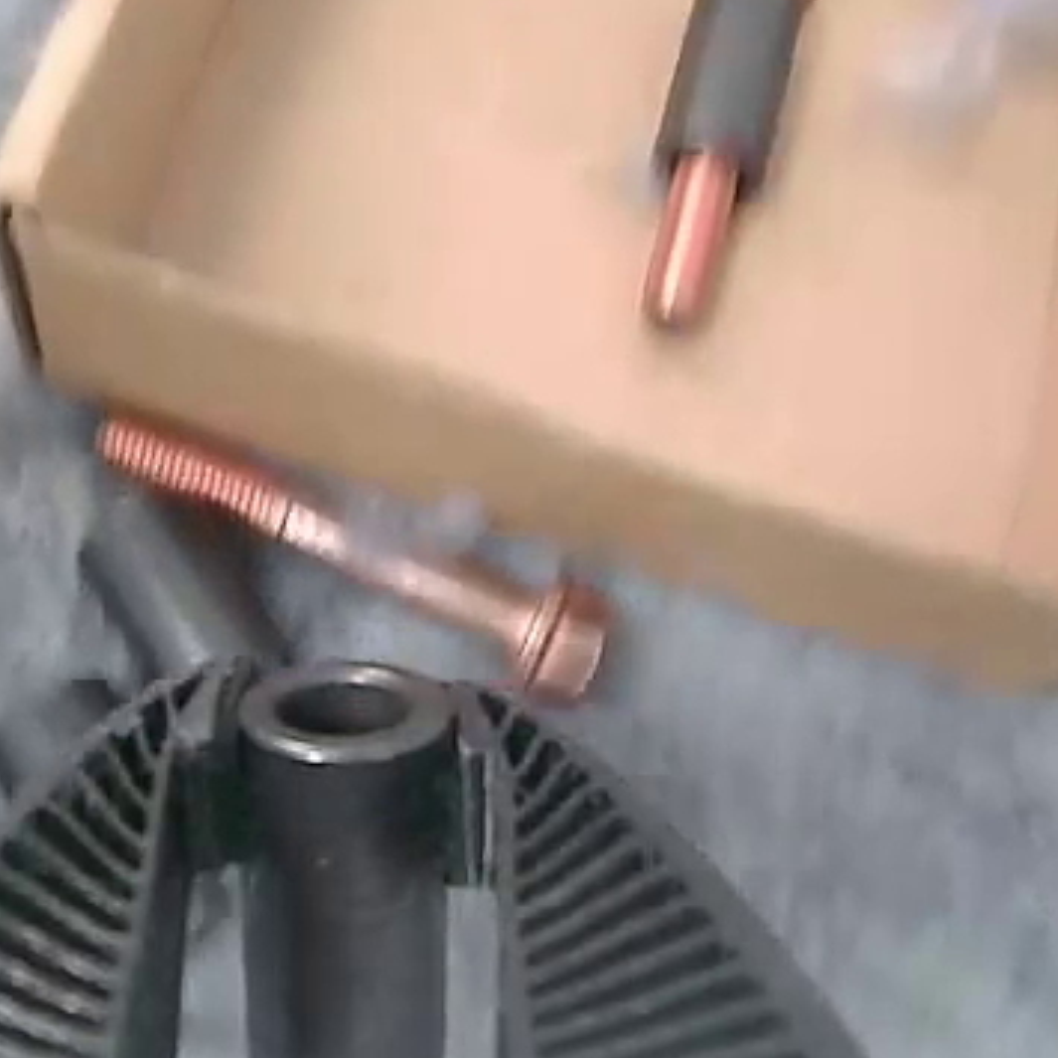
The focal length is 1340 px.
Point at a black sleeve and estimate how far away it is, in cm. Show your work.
Pixel: (335, 922)
Opposite edges: (242, 885), (448, 885)
Apparent span = 448 − 242 = 206 px
Actual span ≈ 1.8 cm
Depth = focal length × actual span / apparent span = 1340 × 1.8 / 206 = 11.7 cm
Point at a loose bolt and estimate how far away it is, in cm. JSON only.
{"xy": [350, 555], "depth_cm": 18.1}
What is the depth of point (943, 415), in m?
0.213
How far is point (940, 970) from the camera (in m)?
0.176
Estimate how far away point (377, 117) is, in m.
0.223
